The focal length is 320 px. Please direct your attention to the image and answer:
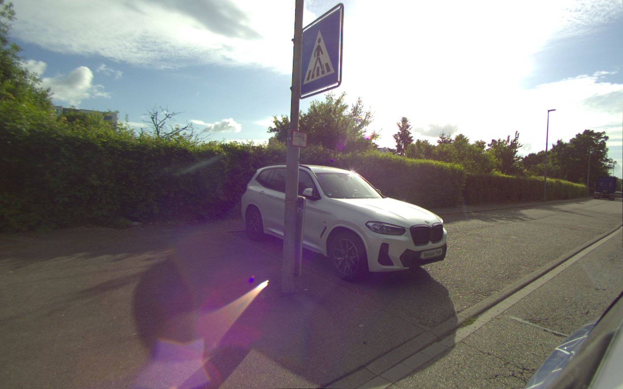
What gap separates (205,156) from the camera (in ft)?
28.8

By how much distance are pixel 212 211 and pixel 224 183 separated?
0.82m

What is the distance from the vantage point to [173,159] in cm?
875

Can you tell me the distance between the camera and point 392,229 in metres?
4.58

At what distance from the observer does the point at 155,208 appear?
7.97 metres

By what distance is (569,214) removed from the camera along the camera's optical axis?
18.4 meters

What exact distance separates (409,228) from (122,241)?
5.18 m

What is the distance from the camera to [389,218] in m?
4.52

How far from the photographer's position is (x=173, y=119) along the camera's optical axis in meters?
20.2

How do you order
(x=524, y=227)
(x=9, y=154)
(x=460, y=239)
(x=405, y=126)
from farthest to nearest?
(x=405, y=126) > (x=524, y=227) > (x=460, y=239) > (x=9, y=154)

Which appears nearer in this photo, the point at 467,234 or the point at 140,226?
the point at 140,226

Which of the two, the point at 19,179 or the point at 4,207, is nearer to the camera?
the point at 4,207

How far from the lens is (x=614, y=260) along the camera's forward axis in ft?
22.5

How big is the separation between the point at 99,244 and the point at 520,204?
2655cm

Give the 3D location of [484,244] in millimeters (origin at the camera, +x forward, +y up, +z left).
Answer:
(8022, -1286, -4414)

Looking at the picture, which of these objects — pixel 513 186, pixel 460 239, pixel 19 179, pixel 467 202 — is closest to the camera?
pixel 19 179

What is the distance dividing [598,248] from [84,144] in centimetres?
1265

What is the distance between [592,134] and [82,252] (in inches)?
3858

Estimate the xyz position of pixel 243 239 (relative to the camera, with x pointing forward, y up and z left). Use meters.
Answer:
(7.11, -1.03, 1.40)

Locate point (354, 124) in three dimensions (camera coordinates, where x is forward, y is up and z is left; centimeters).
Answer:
(1695, 337, -246)

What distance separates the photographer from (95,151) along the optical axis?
7.18 m

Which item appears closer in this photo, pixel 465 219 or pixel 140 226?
pixel 140 226

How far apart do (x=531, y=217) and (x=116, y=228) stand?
17.3m
